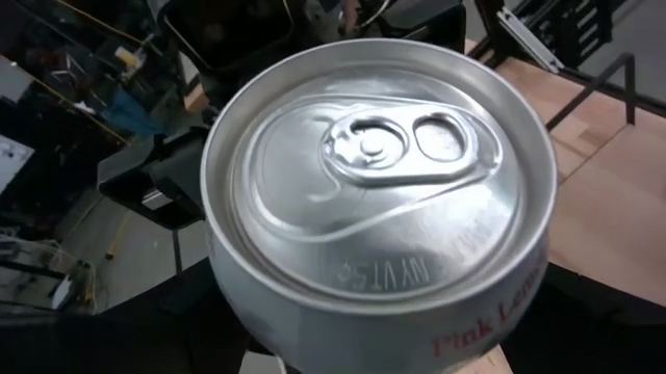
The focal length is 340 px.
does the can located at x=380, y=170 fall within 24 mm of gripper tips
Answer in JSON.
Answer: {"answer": false}
